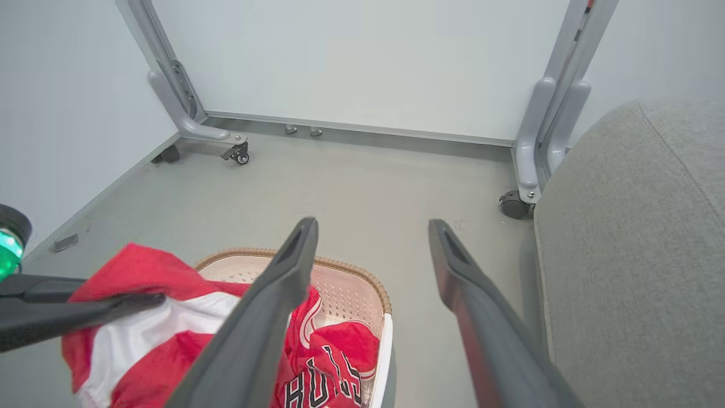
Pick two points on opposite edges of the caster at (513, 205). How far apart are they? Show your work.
Physical size ≈ 6.2 cm
Edge pixels: (504, 195), (524, 217)
Size in the image = √((524 - 504)² + (217 - 195)²) = 30 px
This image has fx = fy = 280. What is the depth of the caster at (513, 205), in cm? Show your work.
Distance from the camera = focal length × physical size / size in the image = 280 × 6.2 / 30 = 57.9 cm
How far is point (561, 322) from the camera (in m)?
0.316
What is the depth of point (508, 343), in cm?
6.1
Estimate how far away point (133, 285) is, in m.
0.174
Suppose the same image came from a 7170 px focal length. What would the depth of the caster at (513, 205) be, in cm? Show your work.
Distance from the camera = focal length × physical size / size in the image = 7170 × 6.2 / 30 = 1481.8 cm
